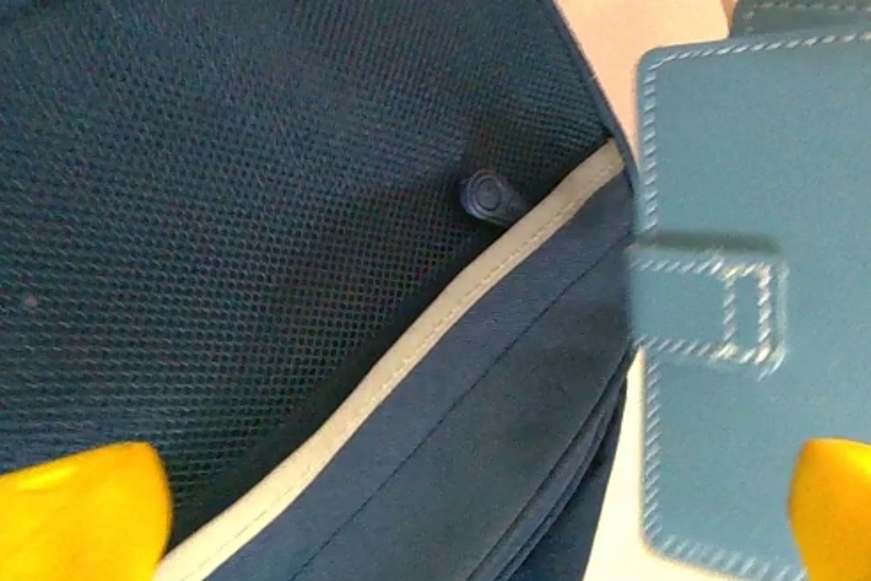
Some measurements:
Which half of the frame is the worse place to drop a tool that must not touch the wallet, right or left?
Right.
If I pad the canvas so the wallet ends up centred, which side needs the extra padding, right or left?
Right.
